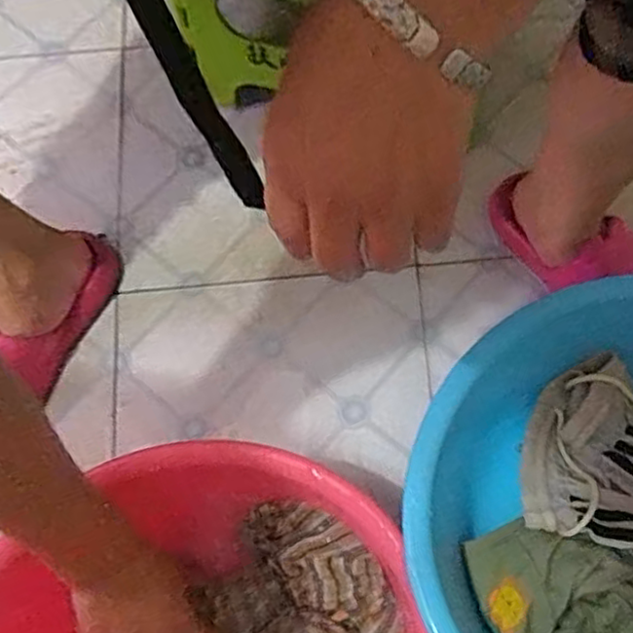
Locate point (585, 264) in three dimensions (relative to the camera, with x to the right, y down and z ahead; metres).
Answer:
(0.253, -0.051, 0.614)

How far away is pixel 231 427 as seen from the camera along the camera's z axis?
66.2cm

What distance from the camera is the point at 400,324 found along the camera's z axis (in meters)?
0.676

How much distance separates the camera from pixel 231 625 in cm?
55.0

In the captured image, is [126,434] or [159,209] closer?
[126,434]

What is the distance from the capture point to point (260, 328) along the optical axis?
704 millimetres

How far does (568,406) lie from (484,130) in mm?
277

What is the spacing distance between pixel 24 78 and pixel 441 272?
19.90 inches

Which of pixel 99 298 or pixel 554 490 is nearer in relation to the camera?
pixel 554 490

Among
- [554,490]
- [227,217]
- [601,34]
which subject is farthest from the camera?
[227,217]

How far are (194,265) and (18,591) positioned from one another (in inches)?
13.53

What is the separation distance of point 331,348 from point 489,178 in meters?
0.225

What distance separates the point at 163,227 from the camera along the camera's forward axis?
0.776m

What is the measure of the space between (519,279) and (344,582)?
1.105 feet

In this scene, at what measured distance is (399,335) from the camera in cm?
67.2

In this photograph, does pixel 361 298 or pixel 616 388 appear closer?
pixel 616 388

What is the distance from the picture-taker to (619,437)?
52.2 centimetres

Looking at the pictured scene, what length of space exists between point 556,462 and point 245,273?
14.32 inches

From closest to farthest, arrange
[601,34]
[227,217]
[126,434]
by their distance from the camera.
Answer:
[601,34] → [126,434] → [227,217]

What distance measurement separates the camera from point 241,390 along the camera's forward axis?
2.227 ft

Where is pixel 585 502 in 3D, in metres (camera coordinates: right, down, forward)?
(0.217, 0.149, 0.499)

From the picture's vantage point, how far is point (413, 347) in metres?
0.664

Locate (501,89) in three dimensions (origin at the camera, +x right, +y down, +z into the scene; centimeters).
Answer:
(17.4, -20.5, 64.5)
